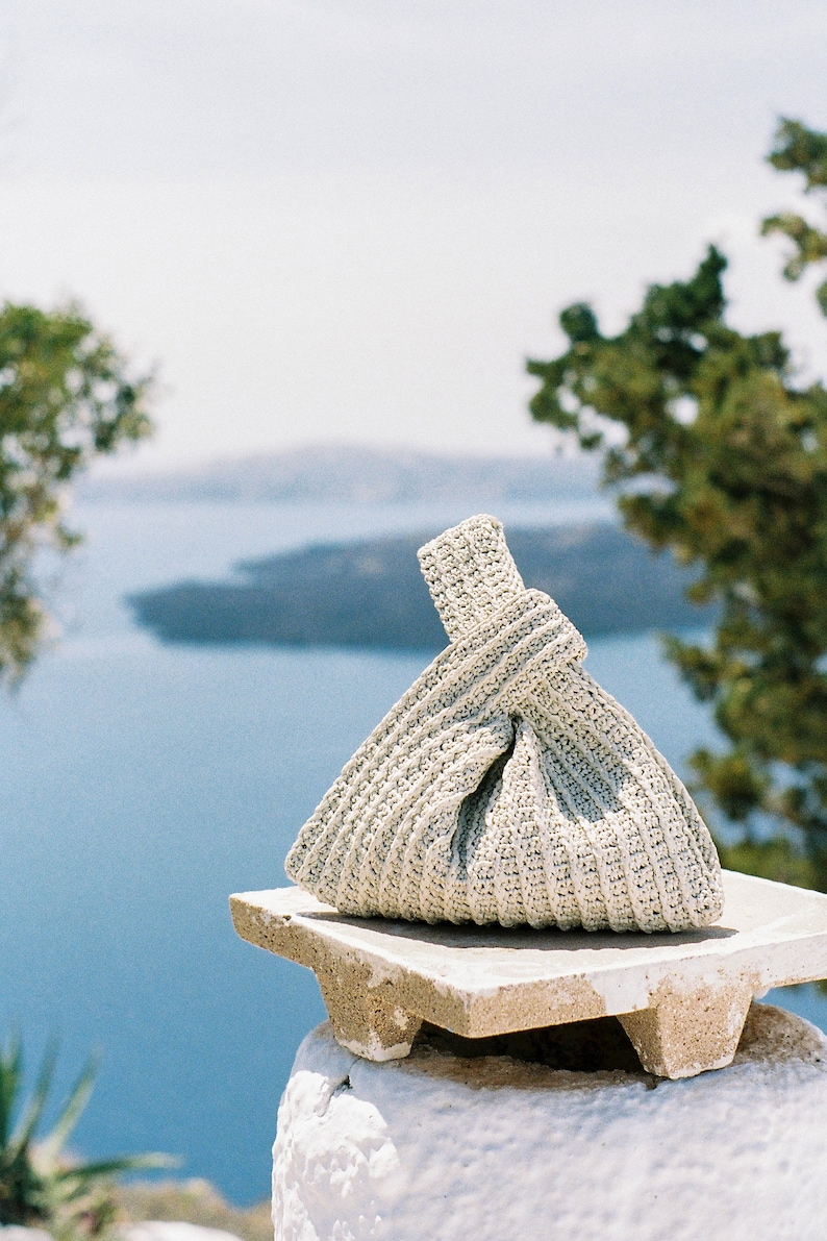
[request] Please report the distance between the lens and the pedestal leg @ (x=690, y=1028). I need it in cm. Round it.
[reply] Approximately 117 cm.
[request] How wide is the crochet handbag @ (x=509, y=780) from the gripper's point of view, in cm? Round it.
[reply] Close to 28 cm.
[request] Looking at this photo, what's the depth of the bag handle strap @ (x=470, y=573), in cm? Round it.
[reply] Approximately 130 cm.
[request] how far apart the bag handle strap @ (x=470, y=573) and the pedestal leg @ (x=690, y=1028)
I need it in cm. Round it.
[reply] ~34 cm
